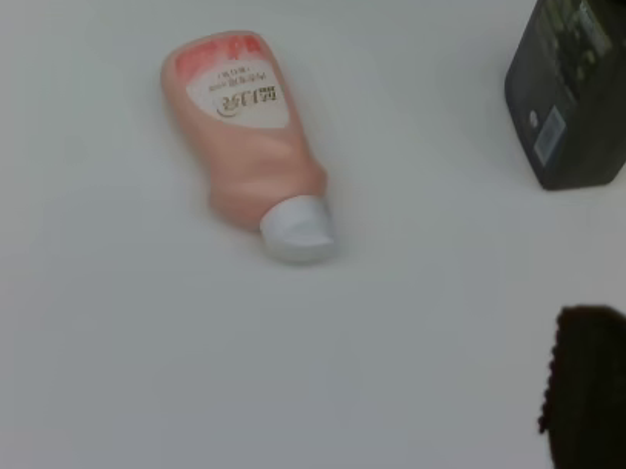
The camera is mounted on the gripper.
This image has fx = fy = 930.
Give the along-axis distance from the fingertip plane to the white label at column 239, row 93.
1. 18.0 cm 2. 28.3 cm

2

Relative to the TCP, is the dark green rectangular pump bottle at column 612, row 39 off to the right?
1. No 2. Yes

2

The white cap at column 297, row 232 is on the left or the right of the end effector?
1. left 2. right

2

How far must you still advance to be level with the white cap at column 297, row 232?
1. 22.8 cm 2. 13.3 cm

1

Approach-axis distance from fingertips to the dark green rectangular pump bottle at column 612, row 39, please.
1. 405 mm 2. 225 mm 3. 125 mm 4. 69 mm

2

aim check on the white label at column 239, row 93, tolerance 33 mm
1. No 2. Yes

1

